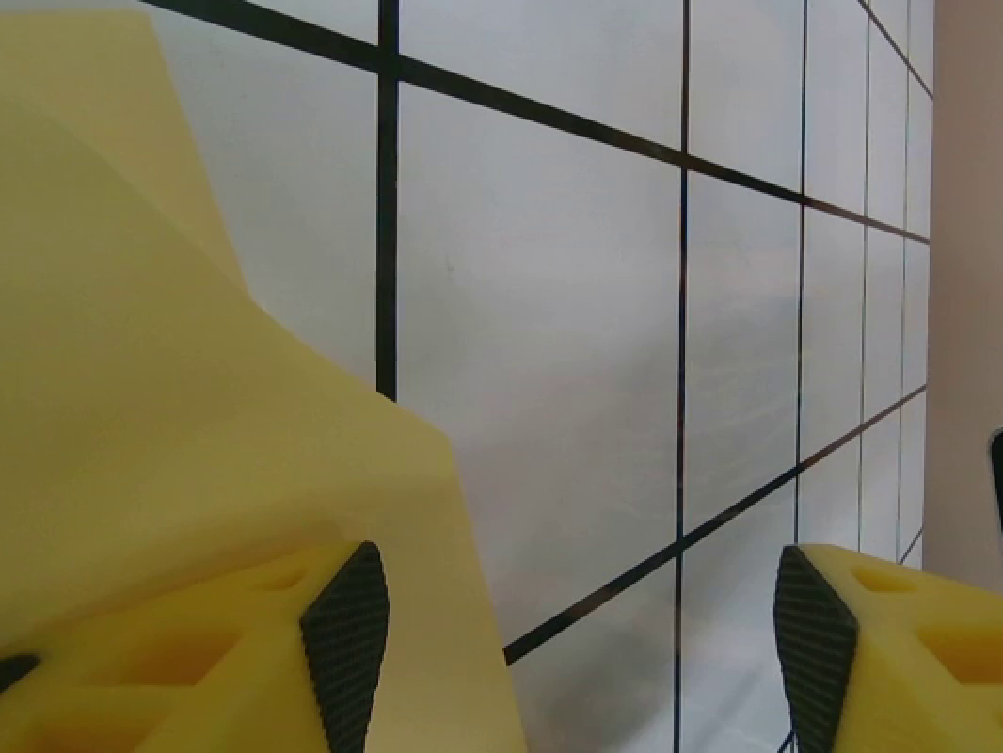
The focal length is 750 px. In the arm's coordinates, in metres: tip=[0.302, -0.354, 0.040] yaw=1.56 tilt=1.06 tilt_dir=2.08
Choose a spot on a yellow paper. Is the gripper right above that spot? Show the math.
Yellow paper: pixel (160, 433)
Spot straight below the gripper: (404, 534)
Error right in the image ≈ -0.035 m
Error up in the image ≈ 0.020 m
Image right, in the arm's axes = (cos(yaw), sin(yaw)) = (cos(1.56), sin(1.56)) = (0.011, 1.000)
Image up, in the arm's axes = (-sin(yaw), cos(yaw)) = (-1.000, 0.011)
Move = error right × image right + error up × image up = -0.035 × (0.011, 1.000) + 0.020 × (-1.000, 0.011) = (-0.020, -0.035) m
Goal = tip + move = (0.302, -0.354) + (-0.020, -0.035) = (0.282, -0.389) m
Length of the move = √((-0.020)² + (-0.035)²) = 0.040 m
Lined up (within 0.02 m)? 0.040 ≥ 0.02, so no
